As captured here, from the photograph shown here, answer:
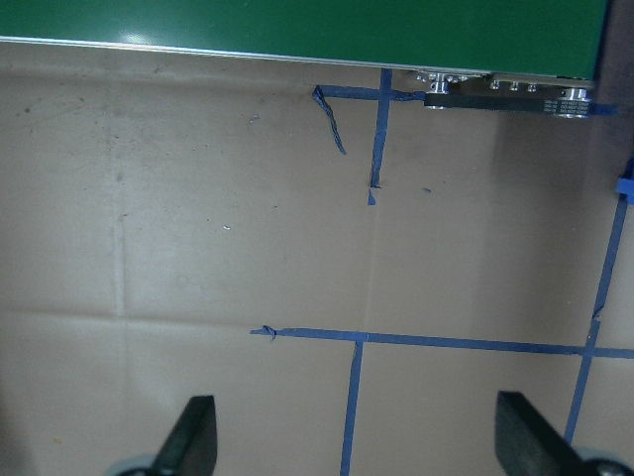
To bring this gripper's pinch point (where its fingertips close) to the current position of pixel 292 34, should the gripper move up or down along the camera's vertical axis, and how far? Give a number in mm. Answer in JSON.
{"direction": "up", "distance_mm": 209}

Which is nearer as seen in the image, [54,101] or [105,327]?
[54,101]

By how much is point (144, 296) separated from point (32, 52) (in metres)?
0.248

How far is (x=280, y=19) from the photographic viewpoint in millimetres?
341

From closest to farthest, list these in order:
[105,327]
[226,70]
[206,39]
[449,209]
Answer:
[206,39] → [226,70] → [449,209] → [105,327]

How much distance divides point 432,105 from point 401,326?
0.222 m

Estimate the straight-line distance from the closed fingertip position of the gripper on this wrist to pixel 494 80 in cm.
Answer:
28.5

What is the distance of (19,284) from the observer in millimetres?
469

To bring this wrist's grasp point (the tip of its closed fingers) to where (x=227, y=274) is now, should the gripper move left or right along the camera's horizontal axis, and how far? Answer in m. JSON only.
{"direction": "left", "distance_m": 0.104}

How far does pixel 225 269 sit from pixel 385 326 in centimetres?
17.4

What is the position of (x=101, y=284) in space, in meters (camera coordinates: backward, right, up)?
(-0.468, -0.221, -0.047)

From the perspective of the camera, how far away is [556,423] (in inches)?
19.76

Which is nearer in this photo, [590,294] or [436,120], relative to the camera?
[436,120]

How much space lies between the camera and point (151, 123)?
43.0cm

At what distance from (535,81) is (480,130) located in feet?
0.283

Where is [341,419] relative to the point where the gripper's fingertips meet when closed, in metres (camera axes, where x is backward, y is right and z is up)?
(-0.343, 0.012, -0.141)

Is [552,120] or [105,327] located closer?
[552,120]

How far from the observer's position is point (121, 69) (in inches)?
16.47

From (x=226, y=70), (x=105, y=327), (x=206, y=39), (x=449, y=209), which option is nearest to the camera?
(x=206, y=39)

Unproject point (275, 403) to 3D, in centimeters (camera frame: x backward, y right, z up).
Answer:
(-49.9, -4.7, -17.8)

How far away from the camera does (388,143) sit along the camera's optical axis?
0.432 m

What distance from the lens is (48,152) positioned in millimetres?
437

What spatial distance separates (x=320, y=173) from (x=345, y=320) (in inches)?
6.05

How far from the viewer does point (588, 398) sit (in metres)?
0.494

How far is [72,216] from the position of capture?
1.481ft

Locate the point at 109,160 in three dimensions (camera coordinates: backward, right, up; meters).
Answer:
(-0.438, -0.199, 0.074)

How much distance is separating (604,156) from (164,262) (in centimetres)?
43.7
